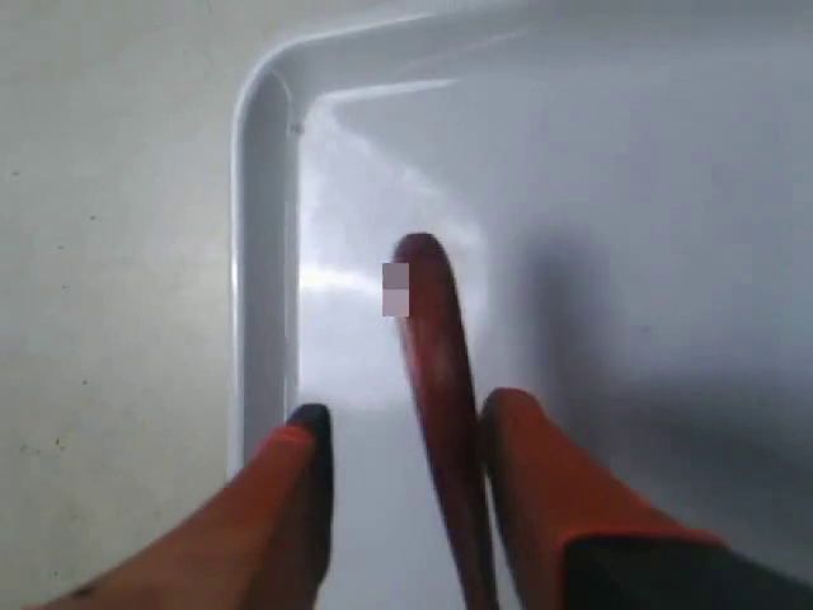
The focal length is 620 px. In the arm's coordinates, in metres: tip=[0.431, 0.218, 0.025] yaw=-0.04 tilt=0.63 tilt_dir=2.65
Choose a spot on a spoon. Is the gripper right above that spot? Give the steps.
Spoon: pixel (438, 350)
Where the gripper would land: (504, 400)
Error right in the image ≈ 0.012 m (measured parallel to the ground, though from here the point appears left of the landing spot)
Error up in the image ≈ 0.025 m
Image right, in the arm's axes = (cos(yaw), sin(yaw)) = (cos(-0.04), sin(-0.04)) = (0.999, -0.040)
Image up, in the arm's axes = (-sin(yaw), cos(yaw)) = (0.040, 0.999)
Move = error right × image right + error up × image up = 0.012 × (0.999, -0.040) + 0.025 × (0.040, 0.999) = (0.013, 0.024) m
Target = tip + move = (0.431, 0.218) + (0.013, 0.024) = (0.444, 0.242) m
Length of the move = √(0.013² + 0.024²) = 0.027 m
Lined up (within 0.02 m)? 0.027 ≥ 0.02, so no
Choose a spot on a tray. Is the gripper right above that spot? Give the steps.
Tray: pixel (263, 191)
Where the gripper would land: (504, 400)
Error right in the image ≈ -0.080 m
Error up in the image ≈ 0.052 m
Image right, in the arm's axes = (cos(yaw), sin(yaw)) = (cos(-0.04), sin(-0.04)) = (0.999, -0.040)
Image up, in the arm's axes = (-sin(yaw), cos(yaw)) = (0.040, 0.999)
Move = error right × image right + error up × image up = -0.080 × (0.999, -0.040) + 0.052 × (0.040, 0.999) = (-0.078, 0.055) m
Target = tip + move = (0.431, 0.218) + (-0.078, 0.055) = (0.353, 0.273) m
Length of the move = √((-0.078)² + 0.055²) = 0.095 m
Lined up (within 0.02 m)? 0.095 ≥ 0.02, so no
